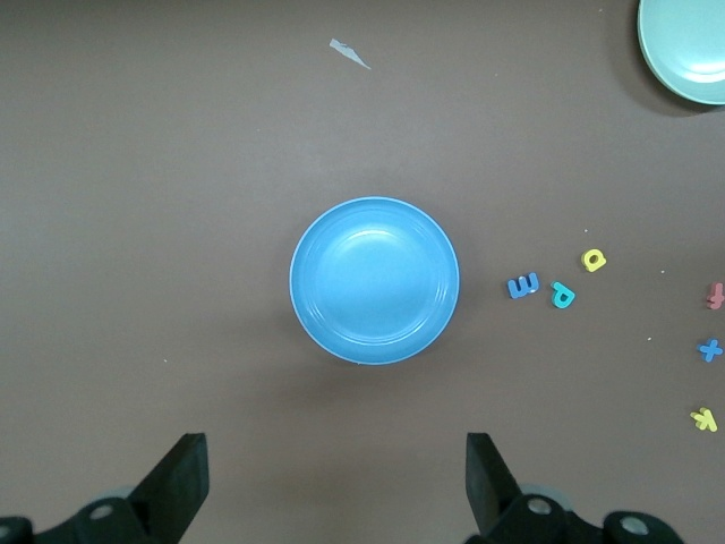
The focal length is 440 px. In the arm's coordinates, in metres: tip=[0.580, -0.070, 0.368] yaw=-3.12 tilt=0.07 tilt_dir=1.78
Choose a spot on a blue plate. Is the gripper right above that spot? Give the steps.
Blue plate: pixel (374, 280)
Going straight down, the gripper lands at: (353, 281)
Offset right in the picture ≈ 0.025 m
Offset up in the picture ≈ 0.001 m
Picture right, in the arm's axes = (cos(yaw), sin(yaw)) = (cos(-3.12), sin(-3.12)) = (-1.000, -0.022)
Picture up, in the arm's axes = (-sin(yaw), cos(yaw)) = (0.022, -1.000)
Move = offset right · picture right + offset up · picture up = 0.025 · (-1.000, -0.022) + 0.001 · (0.022, -1.000) = (-0.025, -0.002) m
Goal = tip + move = (0.580, -0.070) + (-0.025, -0.002) = (0.555, -0.072) m
Distance to move = √((-0.025)² + (-0.002)²) = 0.025 m
Lined up (within 0.02 m)? 0.025 ≥ 0.02, so no
